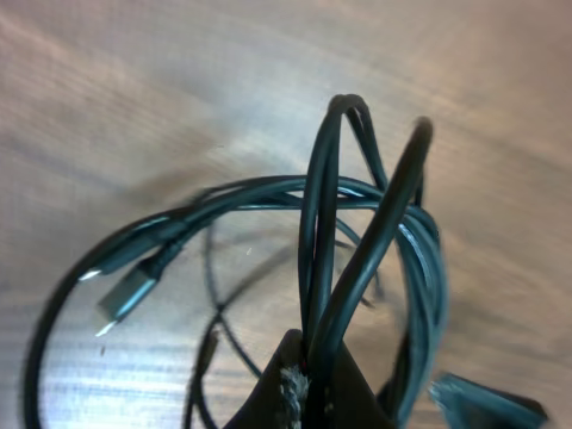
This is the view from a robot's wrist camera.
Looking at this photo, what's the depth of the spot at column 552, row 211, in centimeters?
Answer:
37.7 cm.
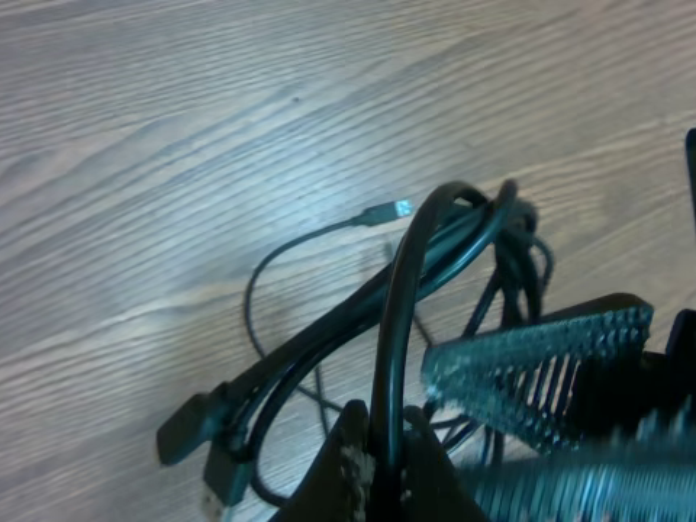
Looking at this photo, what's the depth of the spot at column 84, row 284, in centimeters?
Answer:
33.4 cm.
